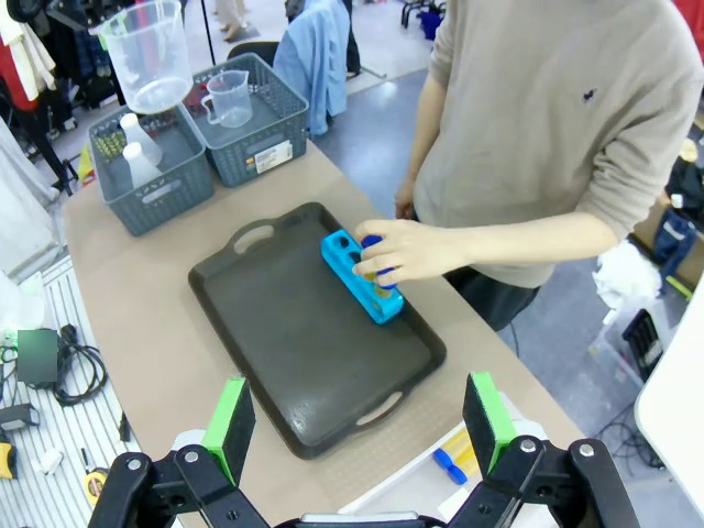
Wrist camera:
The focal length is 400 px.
I'd like the distance from the camera to the surface at (182, 264).

roughly 28.1 inches

I'd like the distance from the camera to the tray near (297, 353).

roughly 24.7 inches

I'd like the distance from the camera to the surface at (173, 15).

roughly 14.1 inches

I'd like the distance from the camera to the surface at (458, 424).

roughly 22.6 inches

I'd like the distance from the camera to the surface at (176, 308).

roughly 26.3 inches

